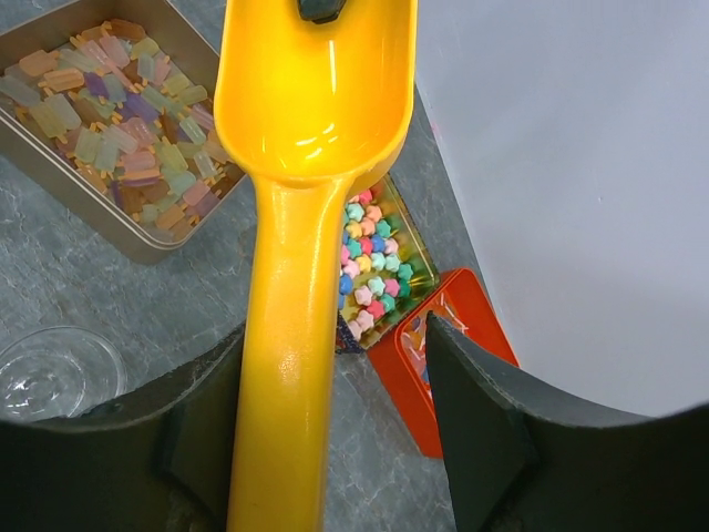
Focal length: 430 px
[request] Give a pixel on the yellow scoop, and its distance along the optical axis in m. If it isn't there, say "none".
[reply] [304, 101], 0.150 m
